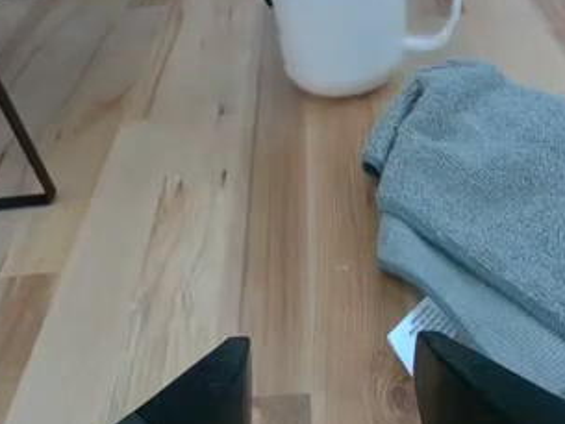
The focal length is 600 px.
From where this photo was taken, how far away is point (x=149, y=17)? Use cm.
58 centimetres

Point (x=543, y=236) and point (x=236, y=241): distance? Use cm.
15 centimetres

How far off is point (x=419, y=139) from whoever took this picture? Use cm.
32 centimetres

